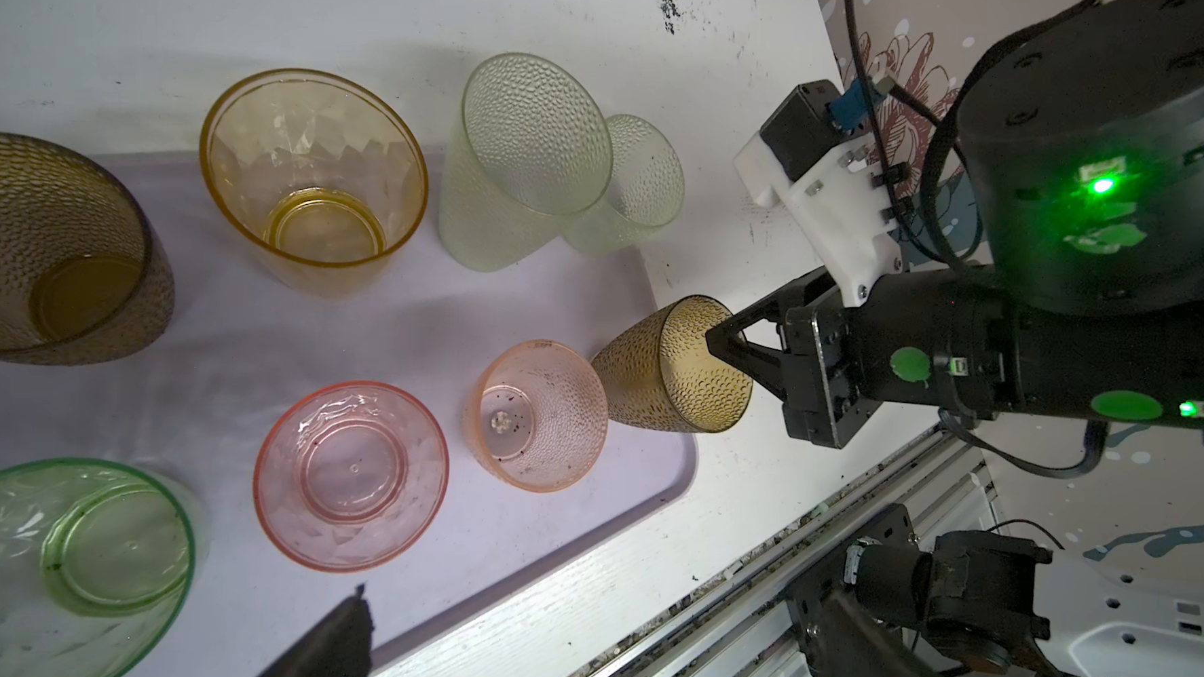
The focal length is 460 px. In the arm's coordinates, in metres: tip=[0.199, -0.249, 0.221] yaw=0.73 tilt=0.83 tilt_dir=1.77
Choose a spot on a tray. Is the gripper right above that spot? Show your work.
Tray: at (543, 524)
Going straight down, the gripper lands at: (415, 522)
Error right in the image ≈ 0.082 m
Error up in the image ≈ -0.005 m
Image right, in the arm's axes = (cos(yaw), sin(yaw)) = (cos(0.73), sin(0.73)) = (0.745, 0.667)
Image up, in the arm's axes = (-sin(yaw), cos(yaw)) = (-0.667, 0.745)
Move = error right * image right + error up * image up = 0.082 * (0.745, 0.667) + (-0.005) * (-0.667, 0.745) = (0.064, 0.051) m
Goal = tip + move = (0.199, -0.249) + (0.064, 0.051) = (0.263, -0.198) m
Distance to move = sqrt(0.064^2 + 0.051^2) = 0.082 m
Lined up (within 0.02 m)? 0.082 >= 0.02, so no
